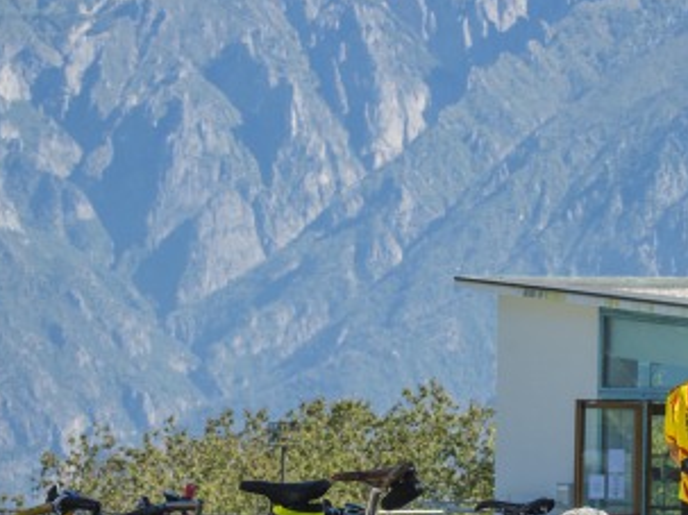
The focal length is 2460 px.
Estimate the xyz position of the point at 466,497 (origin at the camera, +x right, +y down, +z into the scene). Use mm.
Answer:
(2704, 5309, 54118)

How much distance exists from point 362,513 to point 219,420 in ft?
174

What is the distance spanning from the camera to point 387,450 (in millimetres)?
60208

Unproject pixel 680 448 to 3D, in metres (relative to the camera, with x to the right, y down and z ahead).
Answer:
(1.82, 1.03, 13.25)

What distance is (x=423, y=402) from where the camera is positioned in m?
62.8

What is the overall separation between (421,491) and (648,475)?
24411 millimetres

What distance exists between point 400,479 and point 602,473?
84.1ft

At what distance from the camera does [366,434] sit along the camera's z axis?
6426 centimetres

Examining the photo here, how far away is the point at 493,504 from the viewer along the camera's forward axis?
963 centimetres

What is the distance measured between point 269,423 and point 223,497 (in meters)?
10.4

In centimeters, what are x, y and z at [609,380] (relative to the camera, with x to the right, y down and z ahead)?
(373, 172, 3449)

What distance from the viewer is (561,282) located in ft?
117

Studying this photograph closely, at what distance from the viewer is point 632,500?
3355cm

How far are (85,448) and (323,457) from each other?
575 centimetres

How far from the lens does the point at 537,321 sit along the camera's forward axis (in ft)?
119

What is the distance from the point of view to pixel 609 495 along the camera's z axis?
34087 mm

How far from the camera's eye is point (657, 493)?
32924 mm
